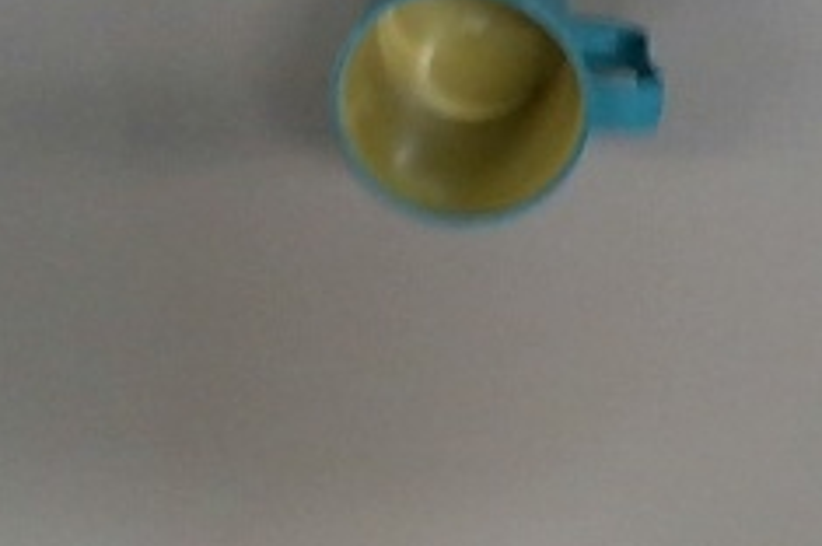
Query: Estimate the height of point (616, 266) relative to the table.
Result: 0.0 centimetres
